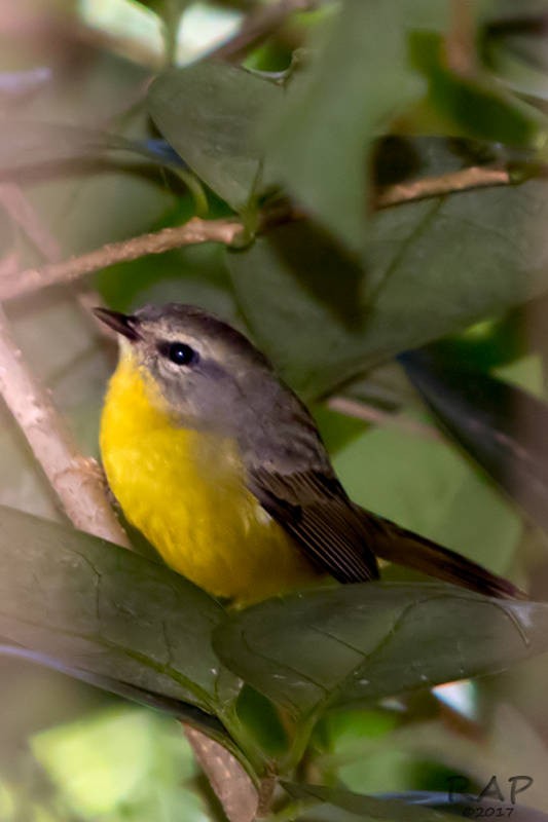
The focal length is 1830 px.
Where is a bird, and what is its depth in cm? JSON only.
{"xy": [239, 470], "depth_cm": 42.4}
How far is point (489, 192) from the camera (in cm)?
37.1
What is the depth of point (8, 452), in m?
0.407
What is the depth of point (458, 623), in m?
0.290
